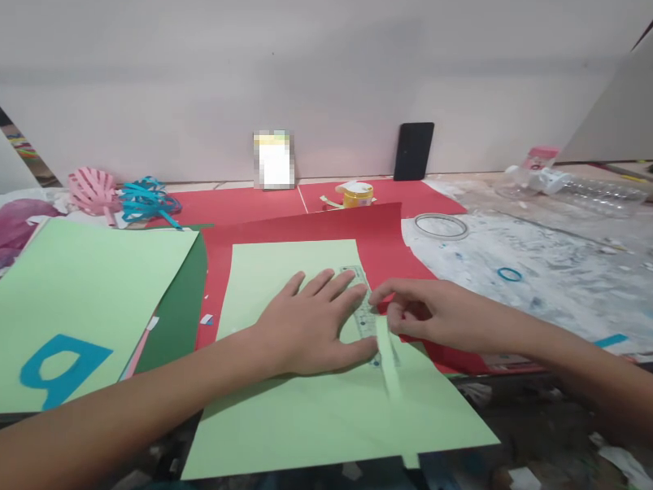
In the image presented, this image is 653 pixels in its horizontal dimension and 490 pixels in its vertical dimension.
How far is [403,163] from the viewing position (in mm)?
595

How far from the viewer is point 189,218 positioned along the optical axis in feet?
1.539

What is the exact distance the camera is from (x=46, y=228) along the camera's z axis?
1.126ft

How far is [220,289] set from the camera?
0.327m

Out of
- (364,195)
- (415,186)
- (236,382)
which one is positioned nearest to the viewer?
(236,382)

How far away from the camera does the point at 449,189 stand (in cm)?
59.2

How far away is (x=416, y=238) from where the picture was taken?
1.418 ft

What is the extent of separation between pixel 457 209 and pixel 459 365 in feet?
1.199

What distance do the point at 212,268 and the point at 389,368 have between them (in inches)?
10.34

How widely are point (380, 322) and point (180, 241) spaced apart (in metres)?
0.331

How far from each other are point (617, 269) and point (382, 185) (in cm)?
41.4

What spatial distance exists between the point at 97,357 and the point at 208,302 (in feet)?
0.379

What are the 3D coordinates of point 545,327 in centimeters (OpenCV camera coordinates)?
(15.8, 7.9, 21.1)

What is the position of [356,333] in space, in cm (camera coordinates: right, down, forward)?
(3.0, 12.3, 28.6)

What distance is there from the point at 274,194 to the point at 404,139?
0.332m

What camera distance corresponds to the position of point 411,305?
298mm

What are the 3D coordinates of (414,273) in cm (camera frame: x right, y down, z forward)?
(11.7, 5.0, 36.7)

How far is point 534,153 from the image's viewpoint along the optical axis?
48.8cm

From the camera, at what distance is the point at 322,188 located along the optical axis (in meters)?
0.577

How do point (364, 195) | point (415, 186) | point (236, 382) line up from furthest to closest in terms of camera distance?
point (415, 186) → point (364, 195) → point (236, 382)

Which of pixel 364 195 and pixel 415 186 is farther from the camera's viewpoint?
pixel 415 186
